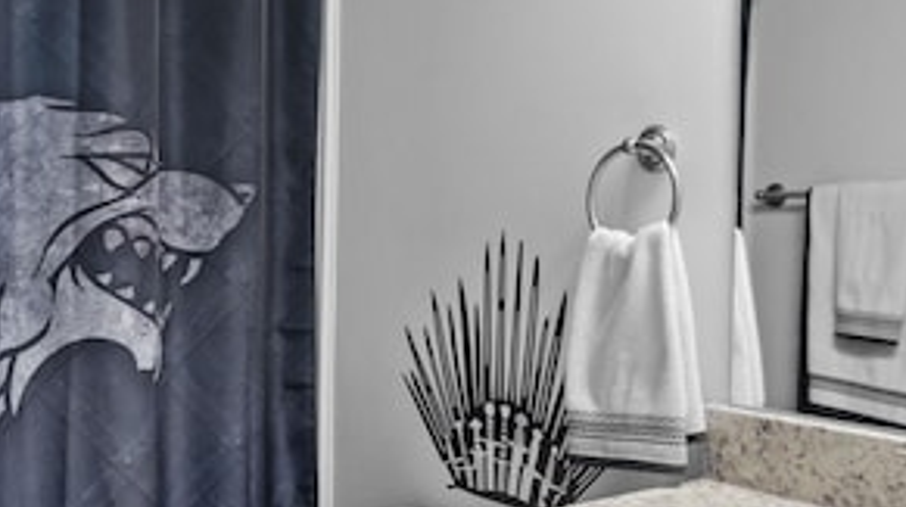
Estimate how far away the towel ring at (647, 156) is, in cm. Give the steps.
Opposite edges: (665, 127), (665, 221)
Real size ≈ 13.2 cm
Size in the image = 221 - 127 = 94 px
Focal length ≈ 1020 px
Depth = focal length * real size / size in the image = 1020 * 13.2 / 94 = 143.2 cm
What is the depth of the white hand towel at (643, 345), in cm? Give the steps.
Opposite edges: (619, 229), (640, 466)
Real size ≈ 31.6 cm
Size in the image = sqrt((640 - 619)^2 + (466 - 229)^2) = 238 px
Depth = focal length * real size / size in the image = 1020 * 31.6 / 238 = 135.4 cm
